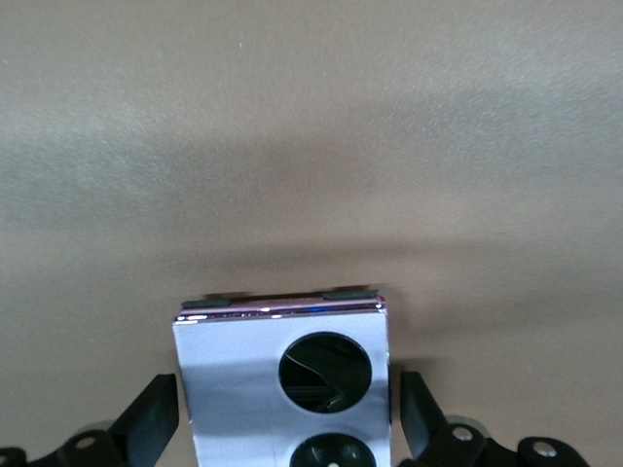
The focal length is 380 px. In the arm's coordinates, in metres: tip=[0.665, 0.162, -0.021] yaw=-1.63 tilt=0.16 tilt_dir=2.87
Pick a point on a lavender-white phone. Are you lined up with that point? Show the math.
Lavender-white phone: pixel (234, 379)
Where the gripper would land: (290, 380)
Offset right in the image ≈ -0.017 m
Offset up in the image ≈ 0.019 m
Image right, in the arm's axes = (cos(yaw), sin(yaw)) = (cos(-1.63), sin(-1.63)) = (-0.059, -0.998)
Image up, in the arm's axes = (-sin(yaw), cos(yaw)) = (0.998, -0.059)
Move = offset right × image right + offset up × image up = -0.017 × (-0.059, -0.998) + 0.019 × (0.998, -0.059) = (0.020, 0.016) m
Target = tip + move = (0.665, 0.162) + (0.020, 0.016) = (0.685, 0.178) m
Length of the move = √(0.020² + 0.016²) = 0.026 m
Lined up (within 0.02 m)? 0.026 ≥ 0.02, so no
